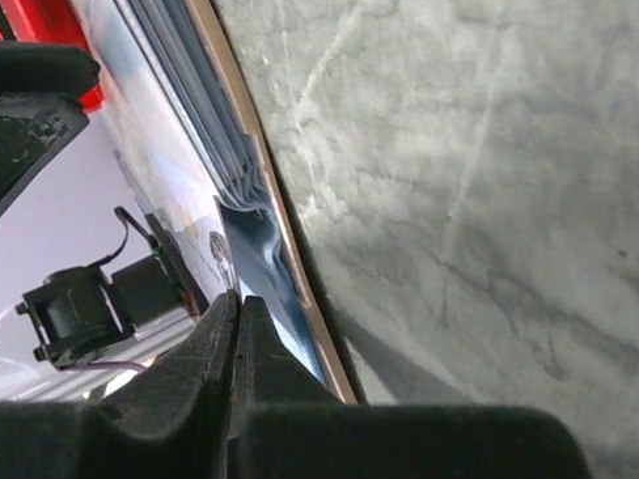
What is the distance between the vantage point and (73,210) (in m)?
0.783

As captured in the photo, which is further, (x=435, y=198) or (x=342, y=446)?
(x=435, y=198)

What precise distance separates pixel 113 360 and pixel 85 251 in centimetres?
33.0

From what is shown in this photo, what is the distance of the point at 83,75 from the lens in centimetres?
20.1

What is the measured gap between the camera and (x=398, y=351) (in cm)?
11.0

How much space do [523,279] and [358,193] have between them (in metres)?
0.035

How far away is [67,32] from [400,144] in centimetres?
39.9

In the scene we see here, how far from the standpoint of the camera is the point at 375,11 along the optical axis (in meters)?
0.064

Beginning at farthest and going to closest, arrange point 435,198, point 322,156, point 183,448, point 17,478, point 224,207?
point 224,207 > point 322,156 > point 435,198 > point 183,448 > point 17,478

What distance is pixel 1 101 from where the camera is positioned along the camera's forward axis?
17.3 centimetres

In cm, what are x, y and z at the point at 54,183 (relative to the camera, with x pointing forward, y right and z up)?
(75.5, -36.9, 7.7)

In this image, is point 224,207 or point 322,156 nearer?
point 322,156

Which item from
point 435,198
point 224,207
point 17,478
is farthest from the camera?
point 224,207

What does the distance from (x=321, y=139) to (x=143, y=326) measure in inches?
19.44

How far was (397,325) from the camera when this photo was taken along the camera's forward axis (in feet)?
0.341

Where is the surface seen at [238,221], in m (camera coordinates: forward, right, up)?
(0.136, -0.020, 0.004)

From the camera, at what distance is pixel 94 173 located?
78.0 centimetres

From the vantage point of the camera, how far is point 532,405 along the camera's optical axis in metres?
0.075

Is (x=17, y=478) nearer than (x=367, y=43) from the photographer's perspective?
Yes

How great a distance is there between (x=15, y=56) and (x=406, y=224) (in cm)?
17.7

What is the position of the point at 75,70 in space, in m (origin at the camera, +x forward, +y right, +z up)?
(0.200, -0.090, 0.062)

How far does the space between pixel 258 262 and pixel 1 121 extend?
0.108 m

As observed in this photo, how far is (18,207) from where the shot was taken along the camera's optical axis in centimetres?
74.1
